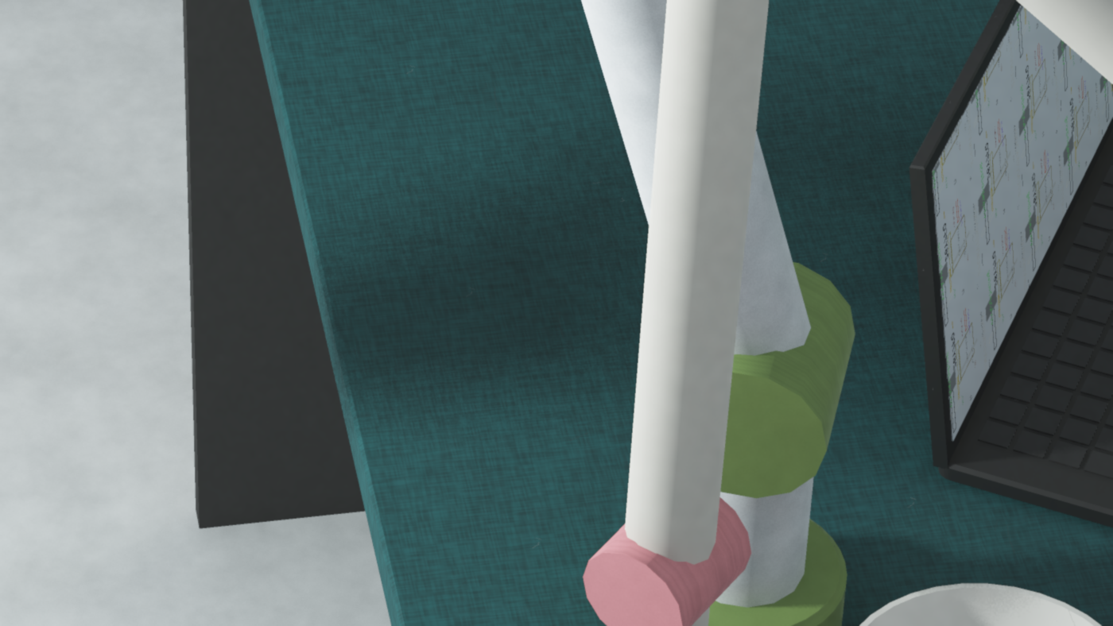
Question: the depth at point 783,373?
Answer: 6.8 feet

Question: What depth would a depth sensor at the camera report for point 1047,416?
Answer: 7.7 feet

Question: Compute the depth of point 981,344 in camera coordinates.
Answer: 7.7 feet

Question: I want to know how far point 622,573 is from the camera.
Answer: 6.5 feet

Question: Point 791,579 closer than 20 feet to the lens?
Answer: Yes

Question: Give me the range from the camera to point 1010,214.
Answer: 7.7 feet

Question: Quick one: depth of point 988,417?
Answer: 7.7 feet

